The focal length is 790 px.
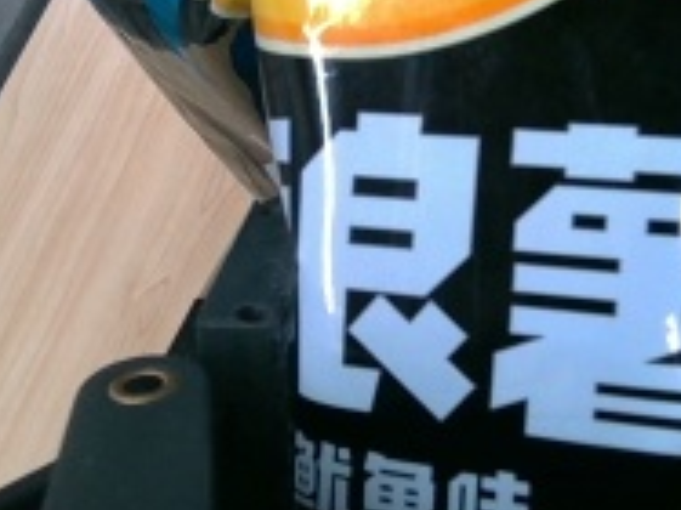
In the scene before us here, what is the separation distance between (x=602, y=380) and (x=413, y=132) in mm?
28

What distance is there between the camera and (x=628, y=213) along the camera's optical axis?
0.219 feet

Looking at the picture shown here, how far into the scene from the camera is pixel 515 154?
2.67 inches

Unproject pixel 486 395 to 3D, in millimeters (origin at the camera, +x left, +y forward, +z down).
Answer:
(-13, 72, 13)

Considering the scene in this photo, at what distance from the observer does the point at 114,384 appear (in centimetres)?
7.5

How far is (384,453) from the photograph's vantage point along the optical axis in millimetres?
76

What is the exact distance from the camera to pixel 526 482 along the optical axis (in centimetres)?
7.3

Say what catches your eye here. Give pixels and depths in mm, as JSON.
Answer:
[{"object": "bag", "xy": [529, 224], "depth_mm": 69}]

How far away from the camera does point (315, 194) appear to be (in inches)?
2.89

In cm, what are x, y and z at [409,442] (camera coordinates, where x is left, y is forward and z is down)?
(-0.7, 7.5, 1.8)

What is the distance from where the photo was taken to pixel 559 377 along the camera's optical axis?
0.071 metres

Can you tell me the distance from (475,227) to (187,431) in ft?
0.099

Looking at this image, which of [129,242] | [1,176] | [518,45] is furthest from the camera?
[1,176]

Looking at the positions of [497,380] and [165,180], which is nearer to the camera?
[497,380]

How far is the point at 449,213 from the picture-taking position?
70 mm

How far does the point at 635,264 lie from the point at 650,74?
0.053ft

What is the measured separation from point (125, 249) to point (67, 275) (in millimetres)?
39

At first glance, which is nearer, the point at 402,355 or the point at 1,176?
the point at 402,355
